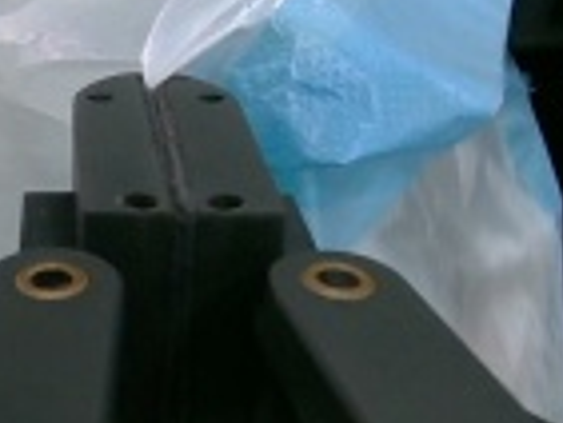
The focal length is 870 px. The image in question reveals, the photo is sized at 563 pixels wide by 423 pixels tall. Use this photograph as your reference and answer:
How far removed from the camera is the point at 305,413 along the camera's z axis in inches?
2.86

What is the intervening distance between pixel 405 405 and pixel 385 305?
14mm

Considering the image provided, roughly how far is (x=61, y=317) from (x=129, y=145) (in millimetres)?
33

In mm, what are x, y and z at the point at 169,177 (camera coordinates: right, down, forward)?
(-12, -4, 94)

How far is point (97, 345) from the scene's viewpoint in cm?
6.8

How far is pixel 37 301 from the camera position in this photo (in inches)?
2.85

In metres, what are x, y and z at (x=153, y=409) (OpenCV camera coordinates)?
(-0.014, 0.021, 0.093)

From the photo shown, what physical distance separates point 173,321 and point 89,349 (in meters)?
0.02

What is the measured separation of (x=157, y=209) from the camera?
0.09 meters

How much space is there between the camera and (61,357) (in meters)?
0.07

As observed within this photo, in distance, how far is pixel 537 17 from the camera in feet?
0.77

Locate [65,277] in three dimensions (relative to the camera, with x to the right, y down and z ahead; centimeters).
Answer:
(-2.0, 0.6, 7.7)

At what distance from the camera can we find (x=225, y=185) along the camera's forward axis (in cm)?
9.3

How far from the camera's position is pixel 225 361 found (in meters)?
0.09

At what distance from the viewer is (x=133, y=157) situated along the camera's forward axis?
96 millimetres
